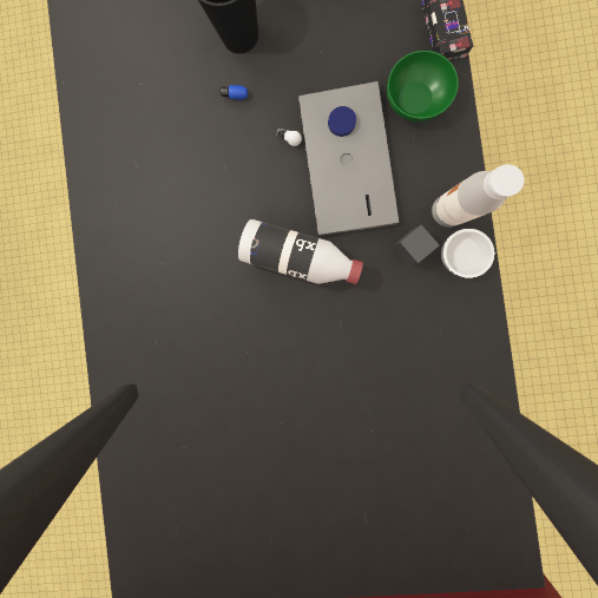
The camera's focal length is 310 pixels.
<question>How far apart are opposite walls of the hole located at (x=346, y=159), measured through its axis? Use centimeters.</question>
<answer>1.7 cm</answer>
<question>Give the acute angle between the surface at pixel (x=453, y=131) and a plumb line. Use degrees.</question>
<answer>90 degrees</answer>
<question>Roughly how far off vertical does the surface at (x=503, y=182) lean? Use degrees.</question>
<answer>90 degrees</answer>
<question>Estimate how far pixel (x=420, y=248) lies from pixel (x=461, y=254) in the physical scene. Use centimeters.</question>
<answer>7.2 cm</answer>
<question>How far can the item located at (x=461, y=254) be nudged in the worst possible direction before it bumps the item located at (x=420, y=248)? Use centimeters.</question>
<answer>1.1 cm</answer>
